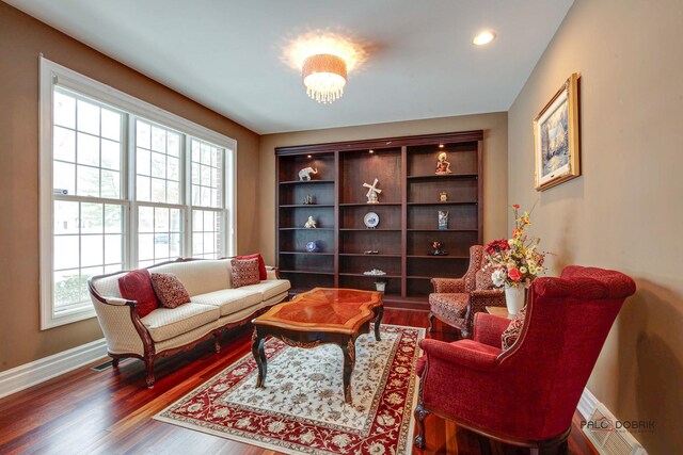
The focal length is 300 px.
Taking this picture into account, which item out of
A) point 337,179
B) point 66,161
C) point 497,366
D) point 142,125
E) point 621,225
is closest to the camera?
point 497,366

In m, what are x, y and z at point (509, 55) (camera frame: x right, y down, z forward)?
(1.64, -1.68, 2.96)

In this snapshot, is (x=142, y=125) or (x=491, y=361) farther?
(x=142, y=125)

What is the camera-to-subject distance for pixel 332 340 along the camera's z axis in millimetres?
2188

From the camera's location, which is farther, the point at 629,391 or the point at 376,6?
the point at 376,6

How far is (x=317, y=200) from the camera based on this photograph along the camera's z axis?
214 inches

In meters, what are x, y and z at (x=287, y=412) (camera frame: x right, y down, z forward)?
(-0.36, 1.25, 2.04)

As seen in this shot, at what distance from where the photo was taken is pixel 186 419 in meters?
1.99

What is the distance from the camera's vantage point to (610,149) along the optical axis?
177 cm

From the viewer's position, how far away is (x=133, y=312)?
2457 mm

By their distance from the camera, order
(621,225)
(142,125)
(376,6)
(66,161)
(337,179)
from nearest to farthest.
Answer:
(621,225) → (376,6) → (66,161) → (142,125) → (337,179)

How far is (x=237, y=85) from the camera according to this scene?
361 centimetres

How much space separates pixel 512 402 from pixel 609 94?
1811 millimetres

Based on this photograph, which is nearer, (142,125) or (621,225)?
(621,225)

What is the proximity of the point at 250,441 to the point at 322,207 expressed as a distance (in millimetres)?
3921

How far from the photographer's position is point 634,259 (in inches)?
62.0

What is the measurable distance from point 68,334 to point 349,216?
381 centimetres

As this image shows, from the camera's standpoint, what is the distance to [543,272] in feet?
8.44

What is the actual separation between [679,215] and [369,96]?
127 inches

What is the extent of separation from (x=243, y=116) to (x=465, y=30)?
10.9 ft

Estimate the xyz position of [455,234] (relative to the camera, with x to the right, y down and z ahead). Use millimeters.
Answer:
(1777, 117, 4742)

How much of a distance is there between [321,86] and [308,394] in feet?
8.56

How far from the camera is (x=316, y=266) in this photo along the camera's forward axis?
548cm
